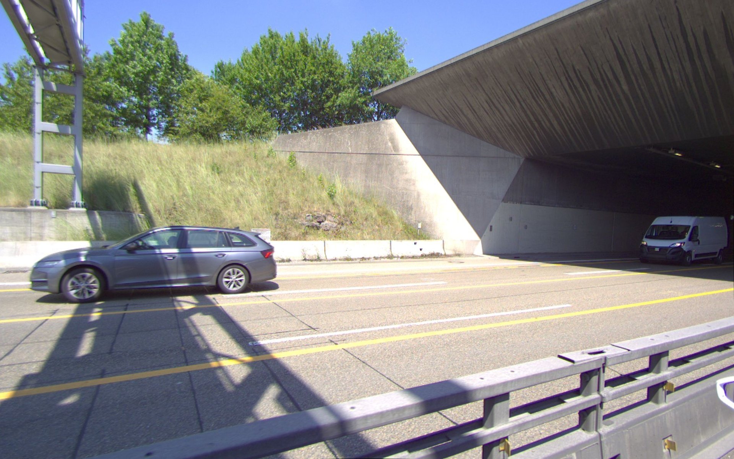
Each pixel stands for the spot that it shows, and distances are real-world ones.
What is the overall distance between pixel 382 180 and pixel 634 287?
15288 millimetres

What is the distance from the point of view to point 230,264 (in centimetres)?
825

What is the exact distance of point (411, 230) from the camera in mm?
21457

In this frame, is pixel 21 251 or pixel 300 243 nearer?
pixel 300 243

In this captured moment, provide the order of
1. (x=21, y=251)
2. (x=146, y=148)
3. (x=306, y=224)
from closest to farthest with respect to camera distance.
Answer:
(x=21, y=251)
(x=306, y=224)
(x=146, y=148)

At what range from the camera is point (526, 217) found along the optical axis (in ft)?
78.3

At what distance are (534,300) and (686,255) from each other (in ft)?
53.8

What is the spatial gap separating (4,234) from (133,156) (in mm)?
7732

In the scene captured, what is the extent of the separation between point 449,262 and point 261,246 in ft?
33.8

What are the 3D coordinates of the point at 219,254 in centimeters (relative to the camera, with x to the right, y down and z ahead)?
(-328, 48, 819)

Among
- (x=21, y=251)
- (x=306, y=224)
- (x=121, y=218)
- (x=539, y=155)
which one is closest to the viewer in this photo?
(x=21, y=251)

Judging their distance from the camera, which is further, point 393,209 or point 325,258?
point 393,209

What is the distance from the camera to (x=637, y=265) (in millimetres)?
16894

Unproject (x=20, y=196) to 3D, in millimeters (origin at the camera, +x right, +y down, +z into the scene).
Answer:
(-13594, -1355, 14641)

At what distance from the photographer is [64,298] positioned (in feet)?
24.9

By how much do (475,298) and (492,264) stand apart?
28.0 ft

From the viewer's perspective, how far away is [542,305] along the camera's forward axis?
300 inches

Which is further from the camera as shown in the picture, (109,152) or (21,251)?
(109,152)

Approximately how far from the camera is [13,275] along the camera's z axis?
1028 centimetres

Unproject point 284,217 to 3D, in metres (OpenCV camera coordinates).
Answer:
(-4.32, -0.71, 19.01)

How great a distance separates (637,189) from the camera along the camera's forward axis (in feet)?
102

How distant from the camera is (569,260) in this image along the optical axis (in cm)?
1908

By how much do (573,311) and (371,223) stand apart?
1409cm
